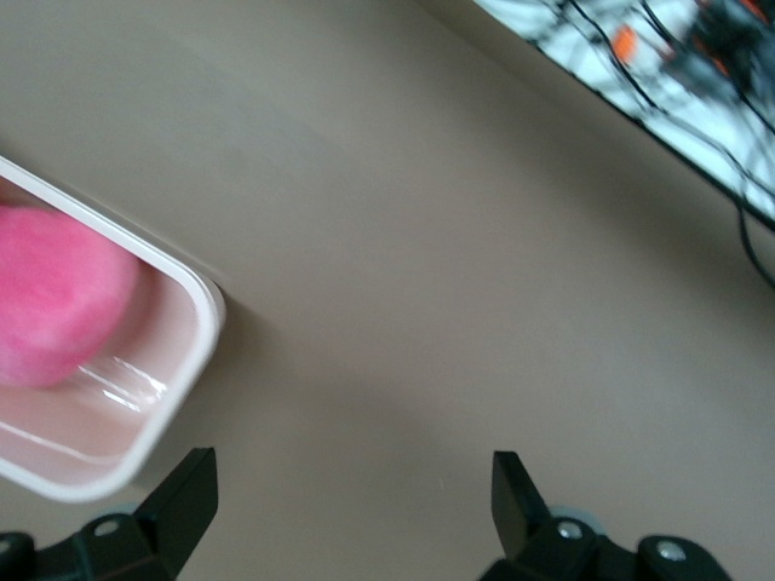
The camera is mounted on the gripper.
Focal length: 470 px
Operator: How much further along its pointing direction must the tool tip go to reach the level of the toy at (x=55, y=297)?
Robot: around 12.1 in
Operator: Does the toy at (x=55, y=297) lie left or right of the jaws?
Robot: left
